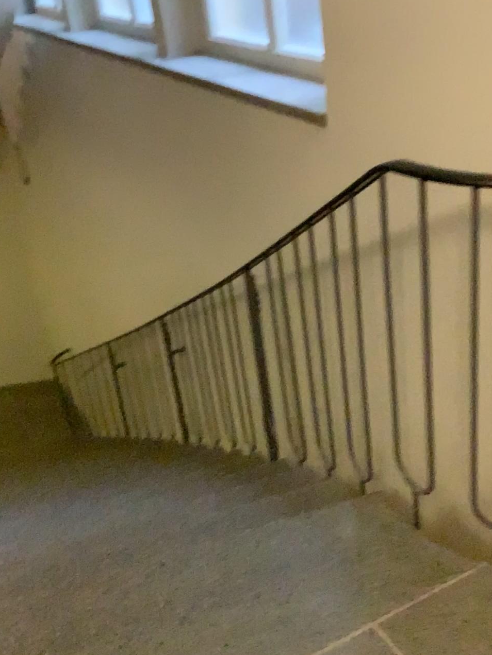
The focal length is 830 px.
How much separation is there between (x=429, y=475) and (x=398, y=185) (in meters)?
0.77

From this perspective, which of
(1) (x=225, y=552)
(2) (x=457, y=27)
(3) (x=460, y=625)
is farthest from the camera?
(1) (x=225, y=552)

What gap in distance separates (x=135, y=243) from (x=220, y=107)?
1.50 metres

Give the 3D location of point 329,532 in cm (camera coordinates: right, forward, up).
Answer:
(21, 207, -51)

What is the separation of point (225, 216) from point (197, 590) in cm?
206

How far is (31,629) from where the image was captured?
189 centimetres

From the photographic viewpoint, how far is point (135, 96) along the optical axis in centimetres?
428

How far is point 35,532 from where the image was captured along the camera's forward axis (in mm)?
3025

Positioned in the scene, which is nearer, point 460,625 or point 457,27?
point 460,625

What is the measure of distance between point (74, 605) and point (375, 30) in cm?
167

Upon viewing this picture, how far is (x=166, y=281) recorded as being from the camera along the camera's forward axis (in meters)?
4.50

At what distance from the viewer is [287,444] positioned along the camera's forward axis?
11.7ft

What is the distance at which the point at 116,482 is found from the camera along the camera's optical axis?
12.7 ft

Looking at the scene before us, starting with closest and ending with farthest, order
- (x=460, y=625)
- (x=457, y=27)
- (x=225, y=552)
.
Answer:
(x=460, y=625) < (x=457, y=27) < (x=225, y=552)

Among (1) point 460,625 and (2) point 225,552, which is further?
(2) point 225,552

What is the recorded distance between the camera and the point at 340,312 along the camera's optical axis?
2881 mm

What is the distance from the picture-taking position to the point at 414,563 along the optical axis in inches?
75.8

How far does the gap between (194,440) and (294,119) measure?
86.1 inches

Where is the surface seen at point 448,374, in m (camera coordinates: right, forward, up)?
(0.58, 2.33, -0.13)

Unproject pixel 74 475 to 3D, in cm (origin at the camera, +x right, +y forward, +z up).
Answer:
(-94, 457, -80)

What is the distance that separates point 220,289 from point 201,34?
3.91ft

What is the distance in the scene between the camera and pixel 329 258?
2.38m
